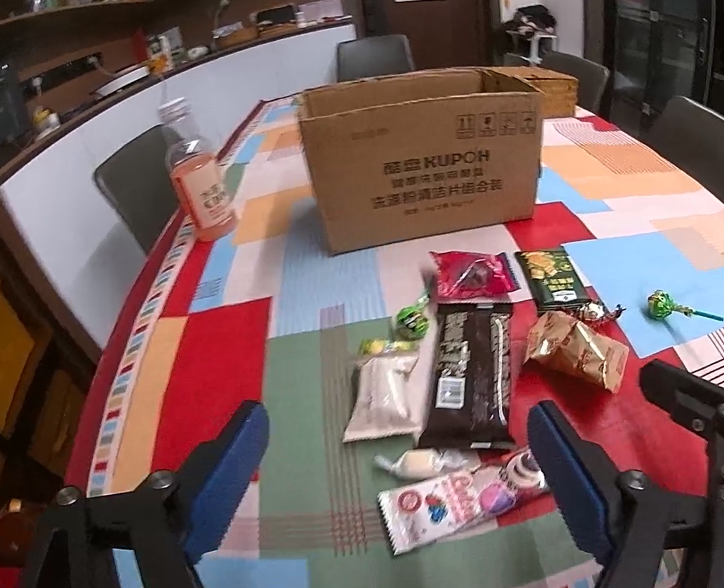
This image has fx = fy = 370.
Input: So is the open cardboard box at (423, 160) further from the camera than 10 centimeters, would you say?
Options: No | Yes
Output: Yes
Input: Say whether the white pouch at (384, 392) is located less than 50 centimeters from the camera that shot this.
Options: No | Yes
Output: Yes
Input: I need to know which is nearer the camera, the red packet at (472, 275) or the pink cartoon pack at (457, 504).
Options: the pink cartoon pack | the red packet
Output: the pink cartoon pack
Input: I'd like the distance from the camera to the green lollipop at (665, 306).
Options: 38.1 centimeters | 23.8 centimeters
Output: 23.8 centimeters
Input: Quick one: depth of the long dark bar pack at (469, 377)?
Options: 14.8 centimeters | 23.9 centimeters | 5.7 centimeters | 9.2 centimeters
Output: 23.9 centimeters
